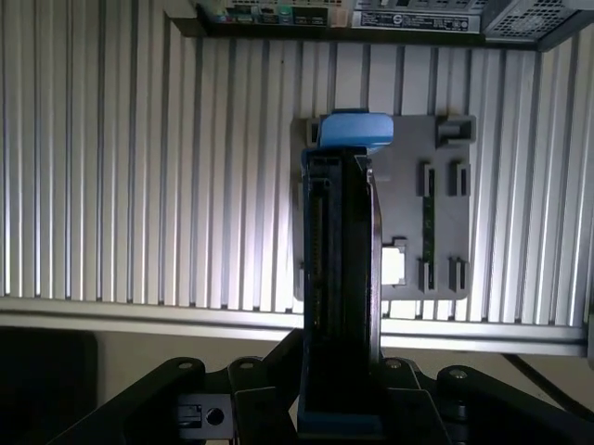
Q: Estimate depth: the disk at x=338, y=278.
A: 0.115 meters
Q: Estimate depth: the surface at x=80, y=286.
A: 0.466 meters
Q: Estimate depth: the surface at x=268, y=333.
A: 0.474 meters
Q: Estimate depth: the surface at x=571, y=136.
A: 0.445 meters
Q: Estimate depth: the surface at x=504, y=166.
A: 0.450 meters
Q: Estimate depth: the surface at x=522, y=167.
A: 0.450 meters
